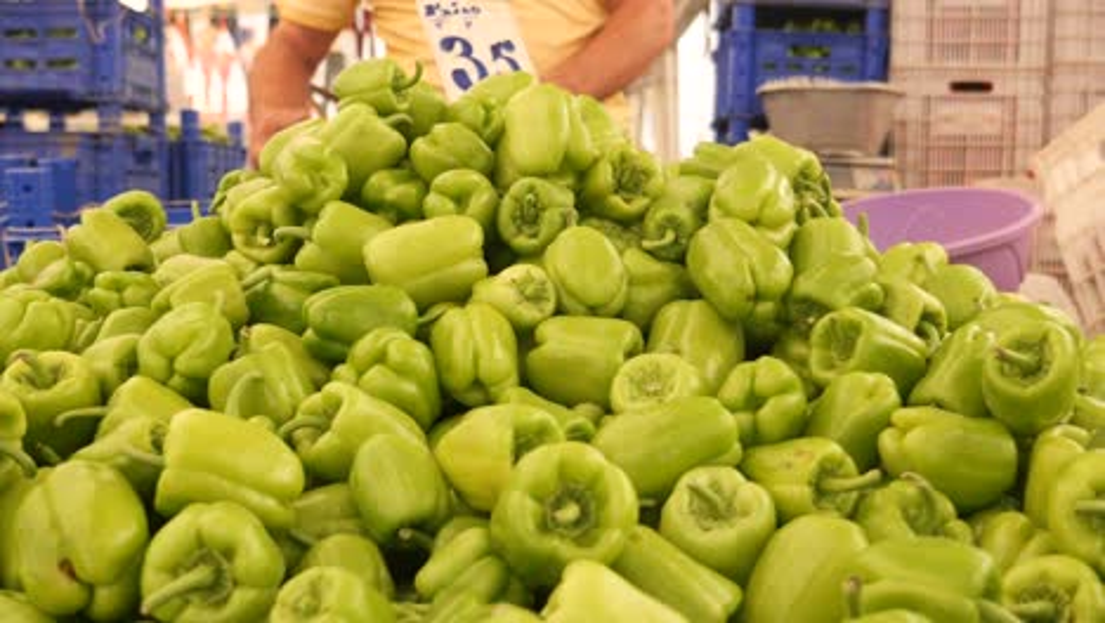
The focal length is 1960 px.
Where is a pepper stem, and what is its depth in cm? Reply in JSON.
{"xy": [182, 586], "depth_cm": 123.2}
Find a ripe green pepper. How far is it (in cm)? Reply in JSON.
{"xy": [227, 468], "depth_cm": 128.7}
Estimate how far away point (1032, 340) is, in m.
1.320
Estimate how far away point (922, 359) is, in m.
1.379
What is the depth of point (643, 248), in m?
1.459
